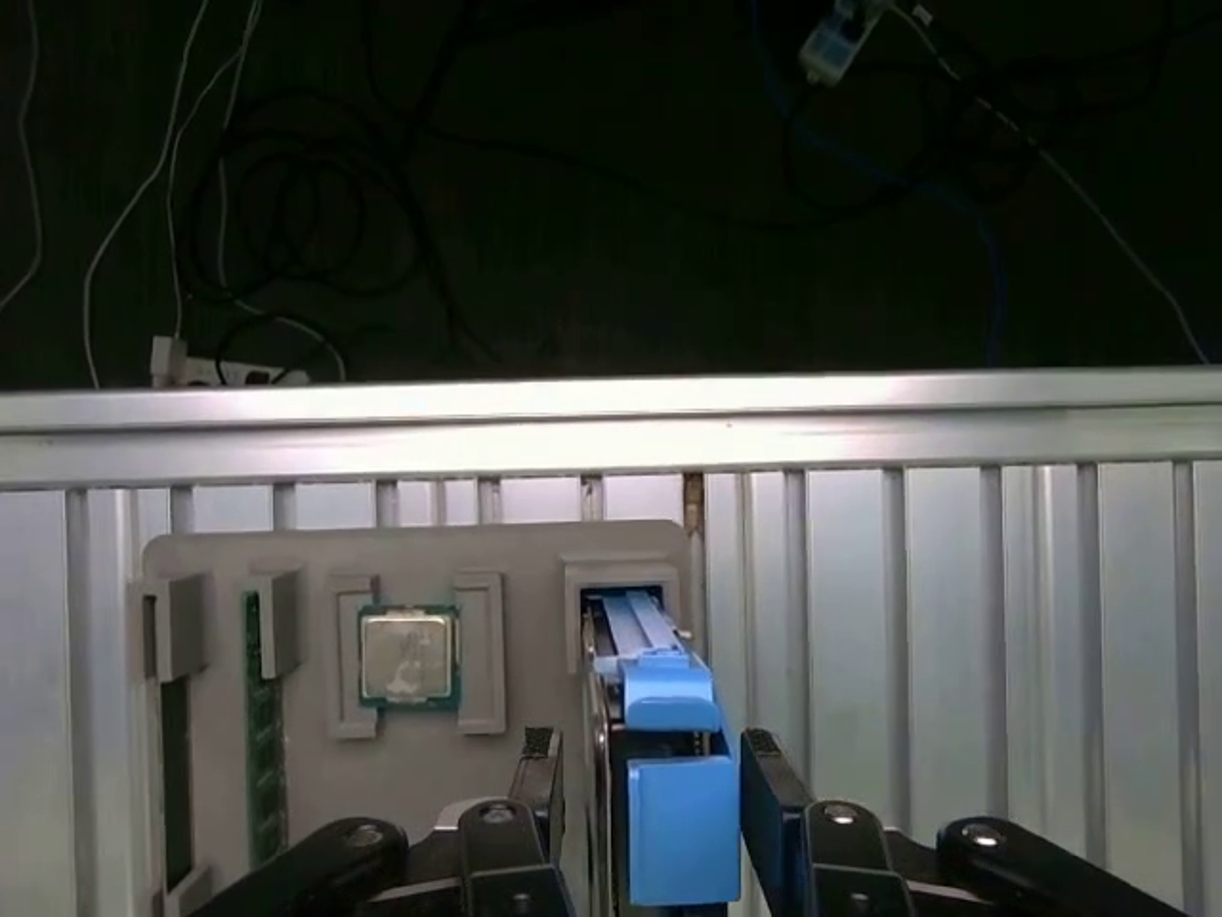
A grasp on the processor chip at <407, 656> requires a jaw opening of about 3 centimeters.
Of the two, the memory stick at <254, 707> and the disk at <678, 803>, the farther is the memory stick.
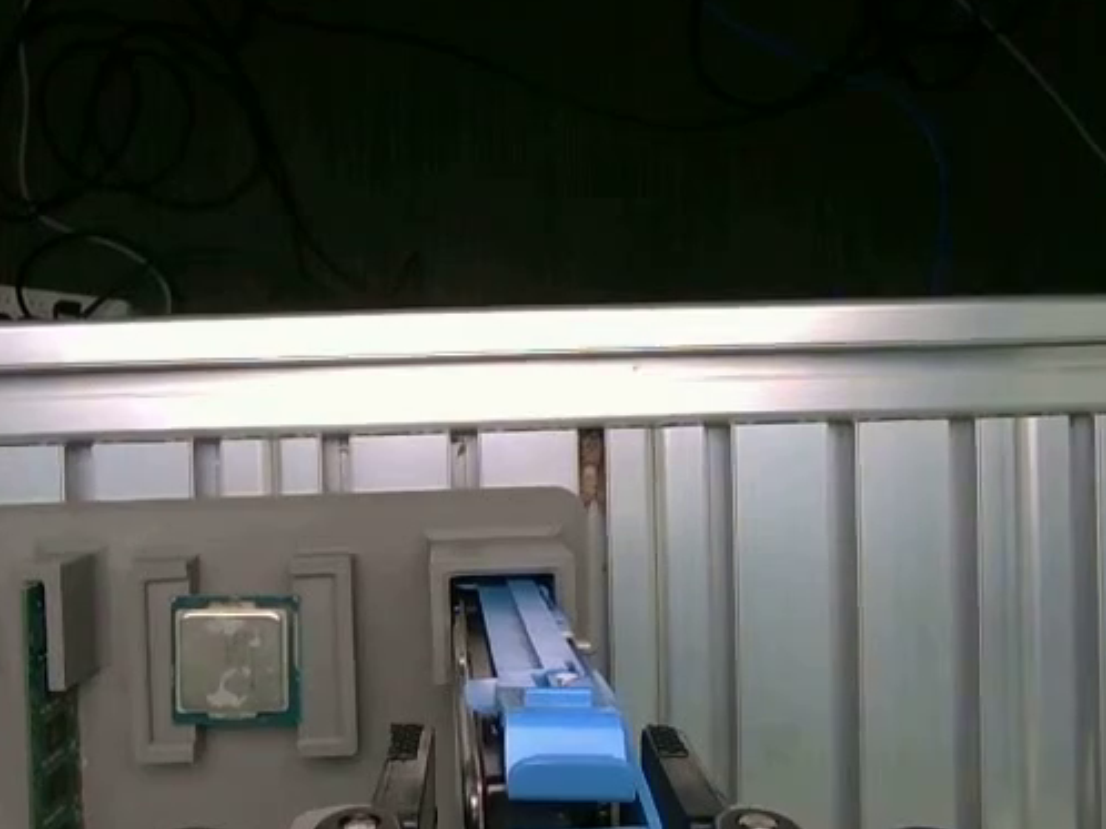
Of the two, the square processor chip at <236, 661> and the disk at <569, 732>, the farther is the square processor chip.
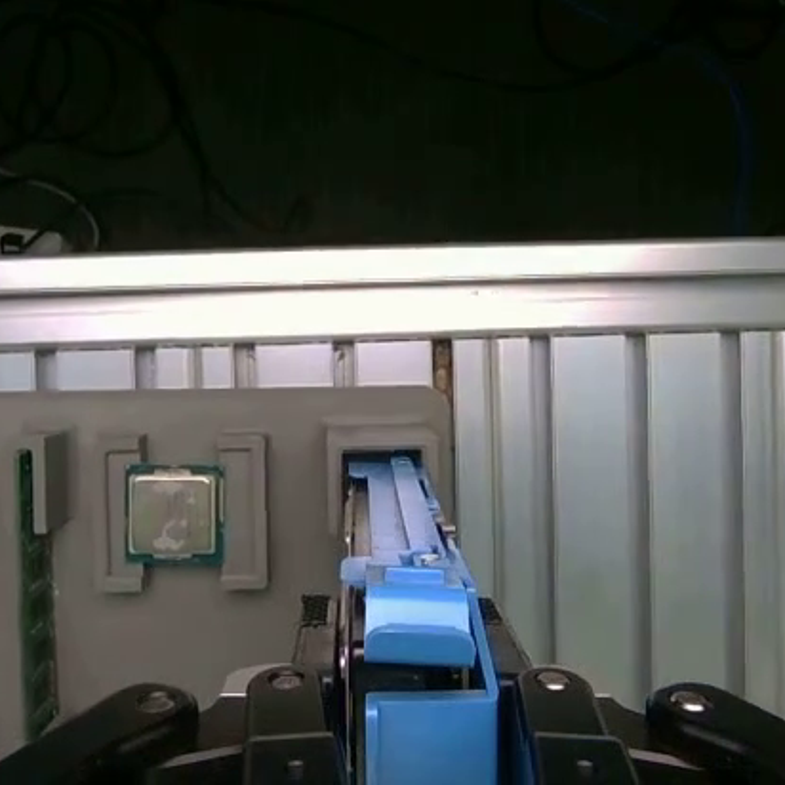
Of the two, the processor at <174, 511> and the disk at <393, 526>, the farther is the processor.
